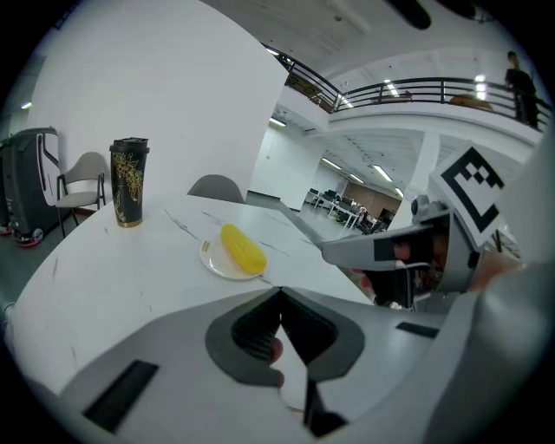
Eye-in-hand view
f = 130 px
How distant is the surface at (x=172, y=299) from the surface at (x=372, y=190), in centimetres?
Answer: 574.6 cm
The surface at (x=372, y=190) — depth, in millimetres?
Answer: 4280 mm
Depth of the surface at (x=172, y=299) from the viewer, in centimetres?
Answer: 13.8 cm
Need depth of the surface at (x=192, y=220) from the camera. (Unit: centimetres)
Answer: 33.3 cm
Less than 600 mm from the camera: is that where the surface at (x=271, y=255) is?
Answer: yep
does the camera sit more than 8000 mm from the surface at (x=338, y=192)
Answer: nope
